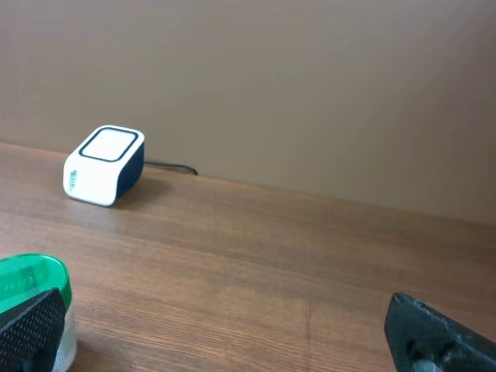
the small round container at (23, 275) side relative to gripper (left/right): Left
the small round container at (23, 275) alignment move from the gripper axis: Left: 14 centimeters, down: 9 centimeters
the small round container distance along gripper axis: 12 centimeters
